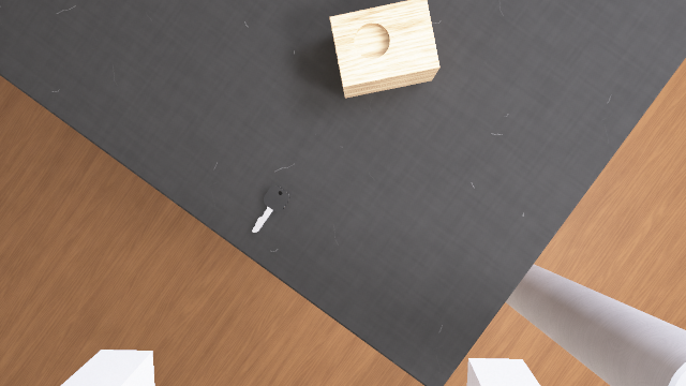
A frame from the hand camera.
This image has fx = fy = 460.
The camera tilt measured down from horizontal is 87 deg.
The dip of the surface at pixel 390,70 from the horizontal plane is 1 deg.
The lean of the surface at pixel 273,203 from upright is 89 deg.
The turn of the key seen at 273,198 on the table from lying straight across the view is 55 deg.
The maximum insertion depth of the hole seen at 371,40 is 6 millimeters.
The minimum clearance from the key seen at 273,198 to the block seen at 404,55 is 99 millimeters.
